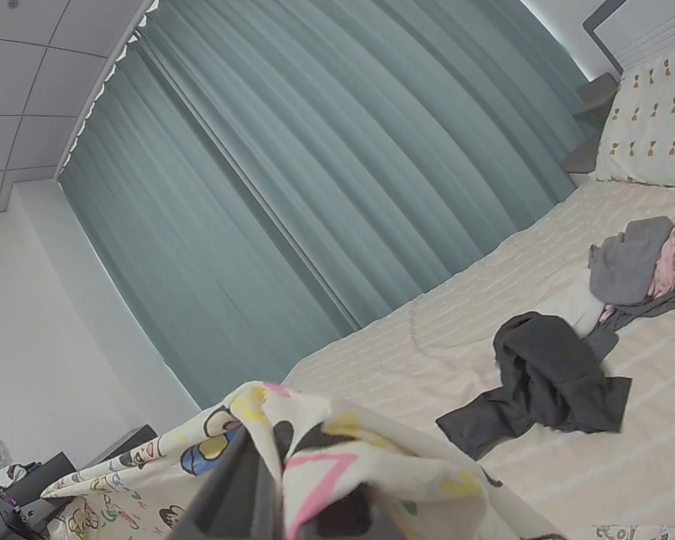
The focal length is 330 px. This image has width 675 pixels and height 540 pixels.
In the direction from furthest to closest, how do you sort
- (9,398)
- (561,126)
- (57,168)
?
(57,168) → (9,398) → (561,126)

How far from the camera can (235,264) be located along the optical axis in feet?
6.604

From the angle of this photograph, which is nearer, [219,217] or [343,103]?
[343,103]

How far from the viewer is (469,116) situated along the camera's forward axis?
1.417m

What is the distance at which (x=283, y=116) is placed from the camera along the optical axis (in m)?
1.647

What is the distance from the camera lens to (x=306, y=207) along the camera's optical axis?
1.768 metres

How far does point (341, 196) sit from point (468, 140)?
68.3 cm

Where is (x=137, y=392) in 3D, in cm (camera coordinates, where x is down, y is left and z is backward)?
(99.3, 150.2, -218.0)

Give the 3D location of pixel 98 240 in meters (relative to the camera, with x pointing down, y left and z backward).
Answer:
(-0.232, 2.087, -2.397)

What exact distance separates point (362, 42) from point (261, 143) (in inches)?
30.35

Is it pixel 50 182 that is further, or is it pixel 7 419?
pixel 50 182

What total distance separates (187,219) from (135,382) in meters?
1.379

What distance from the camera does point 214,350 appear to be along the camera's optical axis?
2.292 meters

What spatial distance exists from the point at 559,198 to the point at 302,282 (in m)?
1.403

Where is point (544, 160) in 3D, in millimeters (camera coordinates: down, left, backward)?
(-487, -1000, -1411)

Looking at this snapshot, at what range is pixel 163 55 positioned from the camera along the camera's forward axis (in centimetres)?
171.5

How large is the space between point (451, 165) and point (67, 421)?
122.49 inches

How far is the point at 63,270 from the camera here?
210.6 cm

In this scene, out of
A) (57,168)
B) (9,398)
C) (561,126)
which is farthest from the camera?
(57,168)

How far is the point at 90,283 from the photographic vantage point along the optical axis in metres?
2.267

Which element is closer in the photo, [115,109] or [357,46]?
[357,46]

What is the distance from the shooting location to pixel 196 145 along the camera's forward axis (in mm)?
1845

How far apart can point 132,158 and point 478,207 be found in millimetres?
2293
